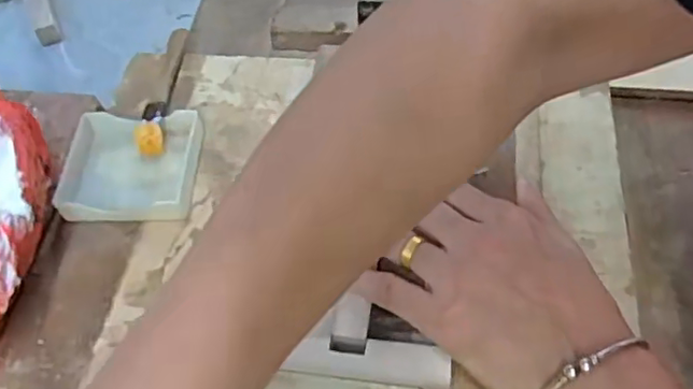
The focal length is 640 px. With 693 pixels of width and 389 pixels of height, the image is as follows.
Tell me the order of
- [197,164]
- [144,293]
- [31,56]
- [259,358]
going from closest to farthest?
[259,358]
[144,293]
[197,164]
[31,56]

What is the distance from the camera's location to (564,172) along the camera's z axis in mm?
374

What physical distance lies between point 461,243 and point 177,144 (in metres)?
0.204

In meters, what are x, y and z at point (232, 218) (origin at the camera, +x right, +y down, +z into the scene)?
(-0.033, 0.007, 0.188)

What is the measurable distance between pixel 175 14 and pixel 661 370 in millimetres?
459

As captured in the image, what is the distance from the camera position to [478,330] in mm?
272

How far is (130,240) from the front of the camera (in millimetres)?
366

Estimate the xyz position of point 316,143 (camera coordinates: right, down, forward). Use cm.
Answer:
(-0.9, -1.5, 18.7)

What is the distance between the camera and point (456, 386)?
0.290 metres

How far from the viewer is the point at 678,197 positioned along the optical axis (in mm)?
393

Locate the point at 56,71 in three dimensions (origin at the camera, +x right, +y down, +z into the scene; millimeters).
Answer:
(-236, -100, 517)

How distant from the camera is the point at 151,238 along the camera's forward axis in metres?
0.366

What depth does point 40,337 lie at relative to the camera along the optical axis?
33.5cm

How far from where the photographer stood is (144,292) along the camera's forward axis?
0.347 metres

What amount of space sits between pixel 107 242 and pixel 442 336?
7.96 inches

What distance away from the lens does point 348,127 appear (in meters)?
0.187

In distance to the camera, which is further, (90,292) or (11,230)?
(90,292)

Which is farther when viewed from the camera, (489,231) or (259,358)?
(489,231)

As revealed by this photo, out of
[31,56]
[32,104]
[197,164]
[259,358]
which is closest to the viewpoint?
[259,358]

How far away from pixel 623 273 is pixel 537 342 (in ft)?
0.319

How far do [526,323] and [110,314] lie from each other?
0.216 metres

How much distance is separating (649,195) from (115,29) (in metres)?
0.429

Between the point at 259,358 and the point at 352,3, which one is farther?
the point at 352,3
